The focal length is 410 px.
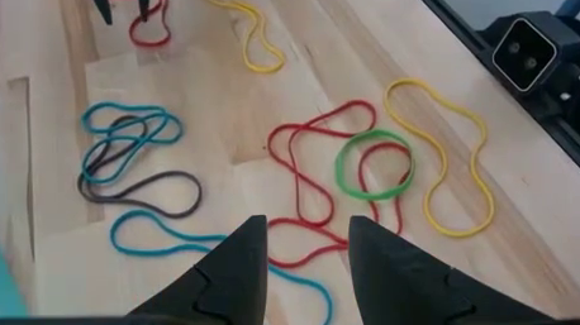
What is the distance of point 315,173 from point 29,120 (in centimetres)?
21.8

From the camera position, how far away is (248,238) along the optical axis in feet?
0.292

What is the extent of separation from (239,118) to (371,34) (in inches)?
5.92

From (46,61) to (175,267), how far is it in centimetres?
22.3

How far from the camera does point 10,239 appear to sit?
9.61 inches

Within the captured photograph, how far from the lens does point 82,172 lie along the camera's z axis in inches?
10.73

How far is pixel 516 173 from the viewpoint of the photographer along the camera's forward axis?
289mm

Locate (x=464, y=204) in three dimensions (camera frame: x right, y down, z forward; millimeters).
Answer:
(114, 28, 274)

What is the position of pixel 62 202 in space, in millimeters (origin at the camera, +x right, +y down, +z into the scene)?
(-149, 27, 260)

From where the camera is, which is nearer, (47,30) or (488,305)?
(488,305)

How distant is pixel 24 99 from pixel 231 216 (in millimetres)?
197

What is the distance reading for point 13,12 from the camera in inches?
14.61

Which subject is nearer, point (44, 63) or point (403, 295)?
point (403, 295)

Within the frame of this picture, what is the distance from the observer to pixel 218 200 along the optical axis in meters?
0.266

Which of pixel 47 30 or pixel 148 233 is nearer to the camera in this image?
pixel 148 233

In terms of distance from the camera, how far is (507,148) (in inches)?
11.89

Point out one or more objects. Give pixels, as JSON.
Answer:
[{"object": "teal band", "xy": [195, 240]}]

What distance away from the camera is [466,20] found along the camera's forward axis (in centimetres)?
38.5
